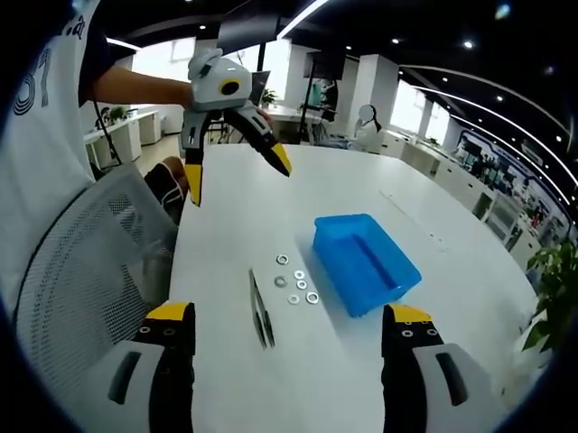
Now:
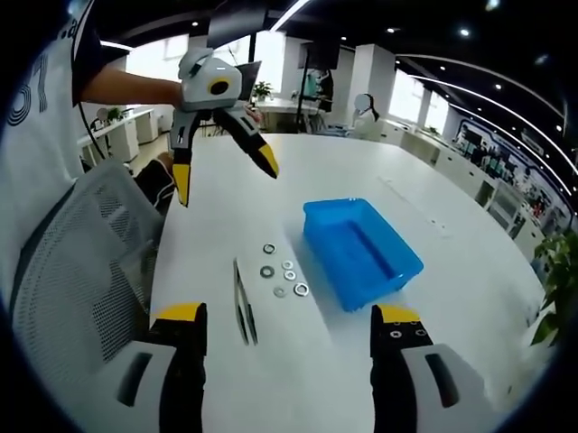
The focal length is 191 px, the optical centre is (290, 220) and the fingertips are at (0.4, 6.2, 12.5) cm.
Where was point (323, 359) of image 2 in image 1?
[333, 361]
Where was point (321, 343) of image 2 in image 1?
[330, 347]
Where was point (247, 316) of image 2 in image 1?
[264, 322]
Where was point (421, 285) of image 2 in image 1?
[420, 295]
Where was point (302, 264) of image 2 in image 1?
[313, 275]
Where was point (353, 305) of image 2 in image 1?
[358, 312]
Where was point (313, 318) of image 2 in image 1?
[323, 324]
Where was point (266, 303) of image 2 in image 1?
[281, 310]
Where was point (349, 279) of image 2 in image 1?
[357, 289]
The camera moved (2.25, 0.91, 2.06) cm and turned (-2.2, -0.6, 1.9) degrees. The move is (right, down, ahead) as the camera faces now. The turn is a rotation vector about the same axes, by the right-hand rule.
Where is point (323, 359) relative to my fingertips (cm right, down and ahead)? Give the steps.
Match in image 1: (333, 361)
Lens distortion: too large to triangulate
Depth ≈ 16.3 cm
Right of the camera ≈ 3.6 cm
Down from the camera ≈ 14.8 cm
From the fingertips = (right, down, depth) - fingertips = (3.6, 14.8, 16.3) - (0.4, 6.2, 12.5) = (3.2, 8.6, 3.8) cm
Is that point where the fingertips would close? no
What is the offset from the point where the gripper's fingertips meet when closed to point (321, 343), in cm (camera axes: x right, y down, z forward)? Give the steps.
Match in image 1: (330, 347)
Lens distortion: too large to triangulate
Depth ≈ 17.8 cm
Right of the camera ≈ 3.4 cm
Down from the camera ≈ 13.5 cm
From the fingertips = (right, down, depth) - fingertips = (3.4, 13.5, 17.8) - (0.4, 6.2, 12.5) = (3.0, 7.3, 5.3) cm
Is that point where the fingertips would close? no
